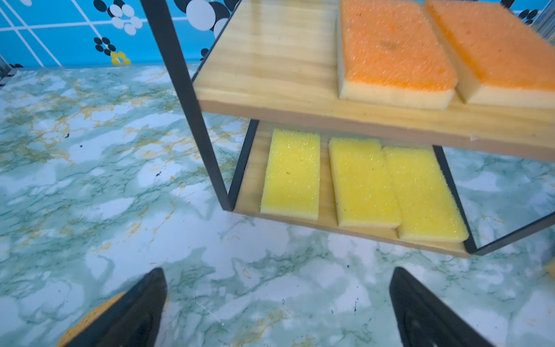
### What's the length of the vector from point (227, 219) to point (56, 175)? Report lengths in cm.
Straight line: 25.1 cm.

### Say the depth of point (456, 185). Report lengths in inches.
12.2 in, roughly.

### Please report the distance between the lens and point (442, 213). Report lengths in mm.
270 mm.

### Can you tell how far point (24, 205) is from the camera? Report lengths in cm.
Roughly 29.7 cm.

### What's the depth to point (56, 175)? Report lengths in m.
Estimated at 0.321 m.

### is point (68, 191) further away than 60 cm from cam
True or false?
False.

